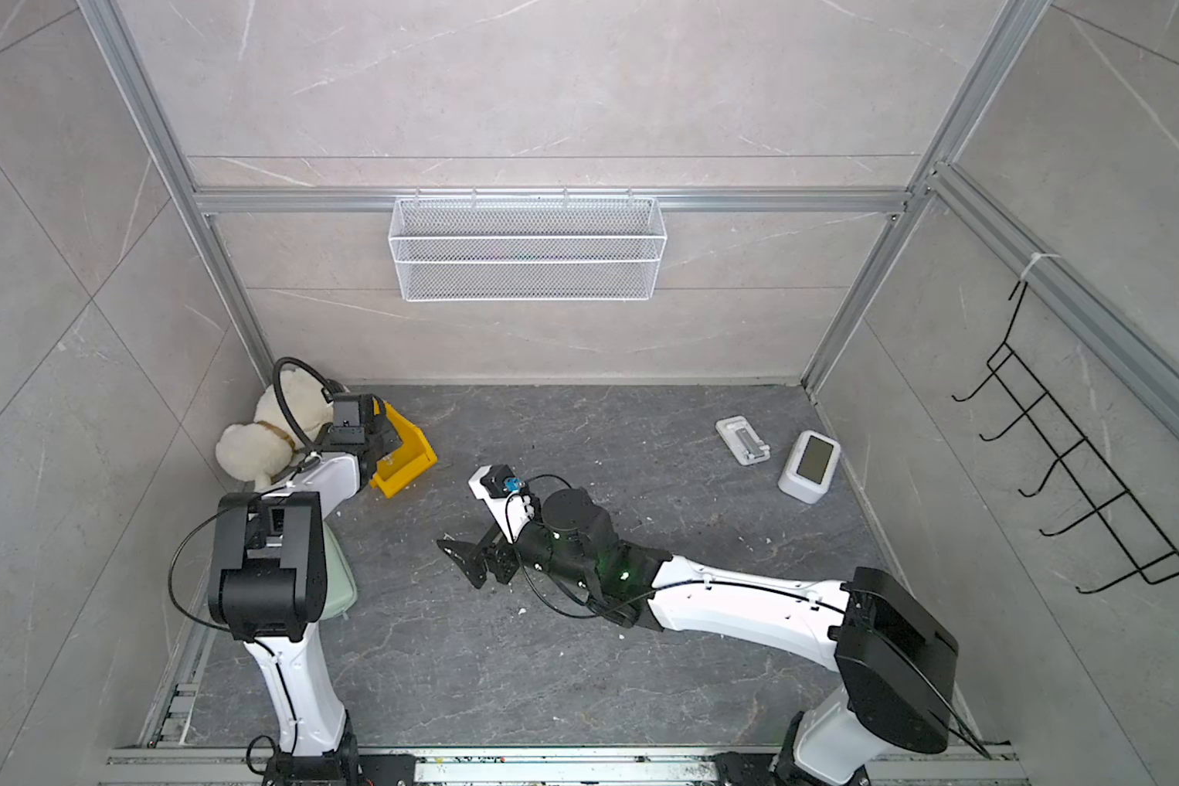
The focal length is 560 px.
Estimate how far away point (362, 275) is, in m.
1.065
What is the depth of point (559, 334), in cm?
117.5
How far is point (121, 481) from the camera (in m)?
0.797
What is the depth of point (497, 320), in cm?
115.3
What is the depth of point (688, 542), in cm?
99.6
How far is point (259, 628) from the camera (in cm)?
55.5
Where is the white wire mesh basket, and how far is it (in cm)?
(449, 255), 90.5 cm
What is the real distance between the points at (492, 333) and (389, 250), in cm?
34.0
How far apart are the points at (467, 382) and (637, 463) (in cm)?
41.3
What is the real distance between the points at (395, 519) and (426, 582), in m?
0.140
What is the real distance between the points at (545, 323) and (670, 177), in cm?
36.5
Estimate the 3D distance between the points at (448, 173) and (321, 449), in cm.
49.3
